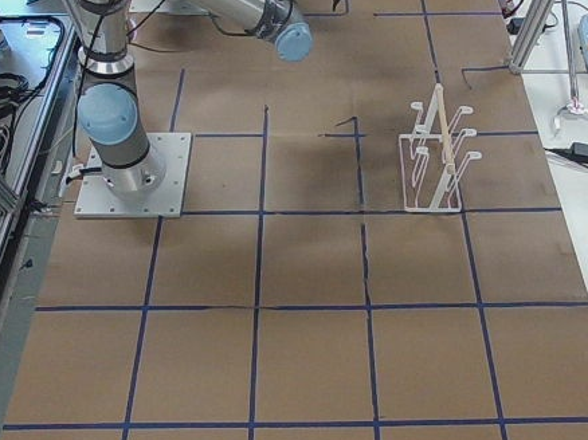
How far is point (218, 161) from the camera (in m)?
1.25
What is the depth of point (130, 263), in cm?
111.7
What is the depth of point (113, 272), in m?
1.10
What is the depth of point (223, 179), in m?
1.23
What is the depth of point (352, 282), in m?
1.09
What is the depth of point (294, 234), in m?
1.15
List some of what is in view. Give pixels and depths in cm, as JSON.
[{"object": "white wire cup rack", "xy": [432, 168], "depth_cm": 123.2}, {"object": "wooden rack dowel", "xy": [447, 156], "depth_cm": 103.1}]
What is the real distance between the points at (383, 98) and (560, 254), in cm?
60.4
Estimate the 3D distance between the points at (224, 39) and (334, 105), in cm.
42.2
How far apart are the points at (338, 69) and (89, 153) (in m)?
0.71
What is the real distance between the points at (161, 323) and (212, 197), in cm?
32.8
